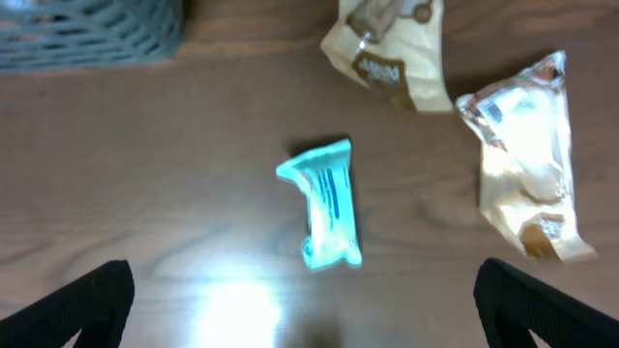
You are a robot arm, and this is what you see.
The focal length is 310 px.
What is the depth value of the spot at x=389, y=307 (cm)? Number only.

35.5

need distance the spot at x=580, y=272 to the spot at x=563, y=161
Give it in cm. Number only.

13.2

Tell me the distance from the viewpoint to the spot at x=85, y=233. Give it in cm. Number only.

34.3

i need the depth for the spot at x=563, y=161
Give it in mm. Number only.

348

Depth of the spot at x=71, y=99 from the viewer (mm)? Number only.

342

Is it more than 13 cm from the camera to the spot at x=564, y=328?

nope

